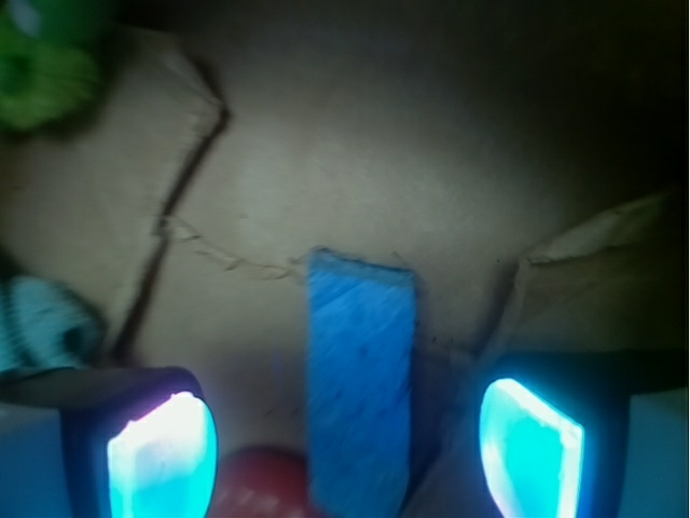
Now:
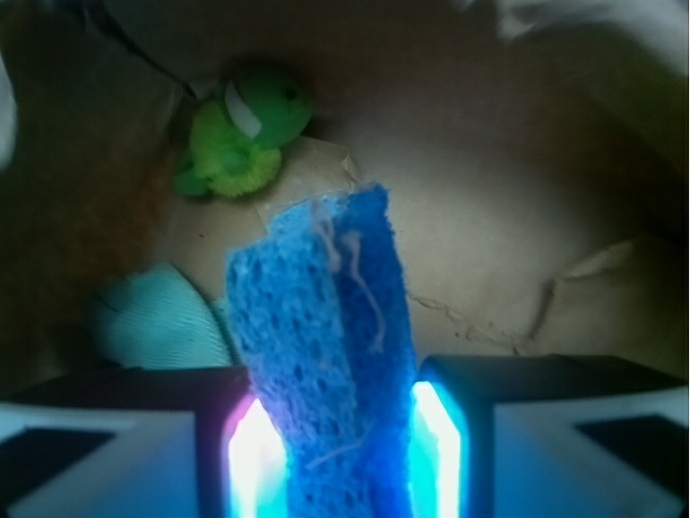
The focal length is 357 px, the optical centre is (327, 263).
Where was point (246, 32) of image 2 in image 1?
out of view
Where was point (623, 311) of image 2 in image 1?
[626, 309]
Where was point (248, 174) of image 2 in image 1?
[32, 91]
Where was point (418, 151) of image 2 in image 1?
[311, 46]
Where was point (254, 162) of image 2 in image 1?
[38, 71]
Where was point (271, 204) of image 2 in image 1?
[95, 137]
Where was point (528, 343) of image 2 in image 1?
[471, 356]
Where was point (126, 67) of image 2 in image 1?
out of view
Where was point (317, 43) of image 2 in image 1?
out of view
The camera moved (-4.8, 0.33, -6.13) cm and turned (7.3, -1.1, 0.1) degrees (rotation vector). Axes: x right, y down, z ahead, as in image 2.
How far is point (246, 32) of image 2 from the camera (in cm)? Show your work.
Match in image 1: out of view, so can't triangulate
Estimated depth ~ 13.5 cm
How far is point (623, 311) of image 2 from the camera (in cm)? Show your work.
Match in image 1: (626, 309)
Lens distortion: too large to triangulate
Estimated depth ~ 15.3 cm
